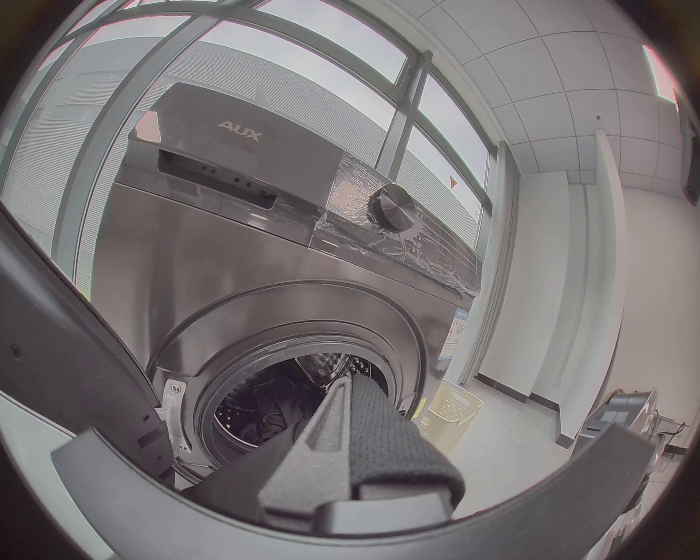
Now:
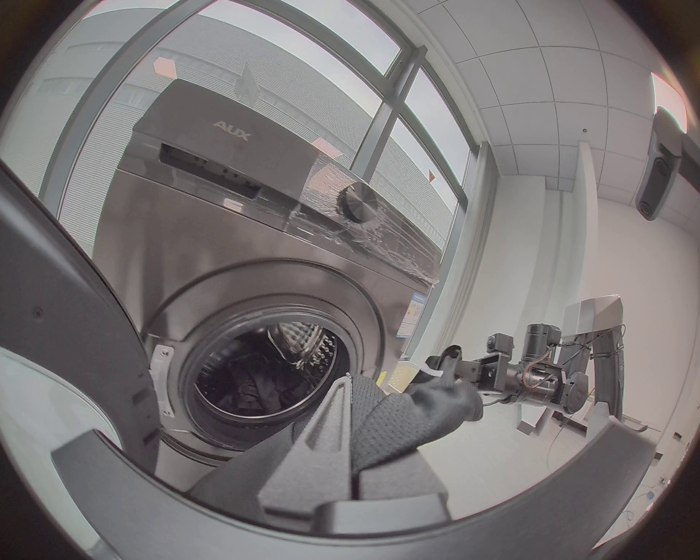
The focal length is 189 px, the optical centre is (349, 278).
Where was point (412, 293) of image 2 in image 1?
[455, 309]
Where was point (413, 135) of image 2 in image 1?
[431, 141]
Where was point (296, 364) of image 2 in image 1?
[325, 388]
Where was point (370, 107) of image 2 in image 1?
[383, 118]
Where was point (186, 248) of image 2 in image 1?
[194, 270]
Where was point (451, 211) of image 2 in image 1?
[474, 218]
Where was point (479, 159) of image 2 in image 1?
[499, 159]
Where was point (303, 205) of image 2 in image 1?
[330, 213]
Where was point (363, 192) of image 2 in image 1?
[397, 196]
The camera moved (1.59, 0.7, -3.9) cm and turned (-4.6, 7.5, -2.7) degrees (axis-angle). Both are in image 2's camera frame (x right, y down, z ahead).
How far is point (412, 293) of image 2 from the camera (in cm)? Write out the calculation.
Same point in image 1: (455, 309)
Lens distortion: too large to triangulate
Depth by eye ≈ 39.4 cm
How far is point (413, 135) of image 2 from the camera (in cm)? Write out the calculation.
Same point in image 1: (431, 141)
Lens distortion: too large to triangulate
Depth by eye ≈ 126.3 cm
